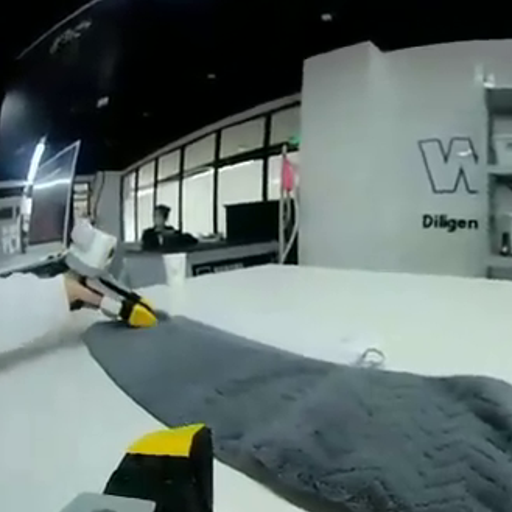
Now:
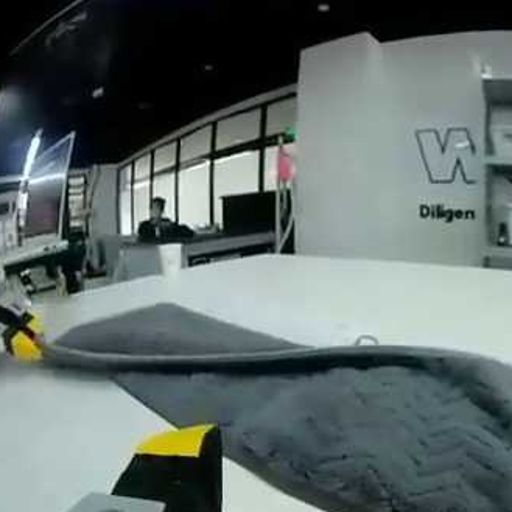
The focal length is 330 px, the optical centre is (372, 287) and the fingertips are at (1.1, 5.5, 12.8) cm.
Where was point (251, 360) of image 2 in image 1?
[258, 372]
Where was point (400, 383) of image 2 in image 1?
[406, 397]
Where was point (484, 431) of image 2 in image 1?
[488, 444]
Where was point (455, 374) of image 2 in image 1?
[459, 389]
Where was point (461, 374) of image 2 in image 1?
[465, 389]
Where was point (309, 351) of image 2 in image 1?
[316, 364]
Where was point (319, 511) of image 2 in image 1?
out of view
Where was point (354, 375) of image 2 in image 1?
[361, 389]
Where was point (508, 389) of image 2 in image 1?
[511, 404]
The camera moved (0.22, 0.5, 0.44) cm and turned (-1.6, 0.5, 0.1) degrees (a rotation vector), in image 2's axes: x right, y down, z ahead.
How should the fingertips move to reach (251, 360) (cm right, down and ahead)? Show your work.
Match in image 1: (258, 372)
Lens distortion: small
Corrected for the turn = (258, 372) rotated by (1.6, -0.5, -0.1) degrees = (256, 363)
Parallax in x = 256 - 251 = 5 px, too small to triangulate
Estimated depth ≈ 28.0 cm
Right of the camera ≈ -11.0 cm
Down from the camera ≈ 6.7 cm
Offset = (right, down, depth) - fingertips = (-11.0, 6.7, 28.0) - (1.1, 5.5, 12.8) = (-12.1, 1.2, 15.2) cm
Between the fingers? no
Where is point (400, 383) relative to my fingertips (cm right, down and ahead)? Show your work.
Match in image 1: (406, 397)
Lens distortion: small
Corrected for the turn = (406, 397) rotated by (1.6, -0.5, -0.1) degrees = (403, 387)
Parallax in y = 387 - 383 = 4 px, too small to triangulate
Estimated depth ≈ 25.6 cm
Right of the camera ≈ 2.2 cm
Down from the camera ≈ 7.7 cm
Offset = (right, down, depth) - fingertips = (2.2, 7.7, 25.6) - (1.1, 5.5, 12.8) = (1.1, 2.2, 12.8) cm
Between the fingers? no
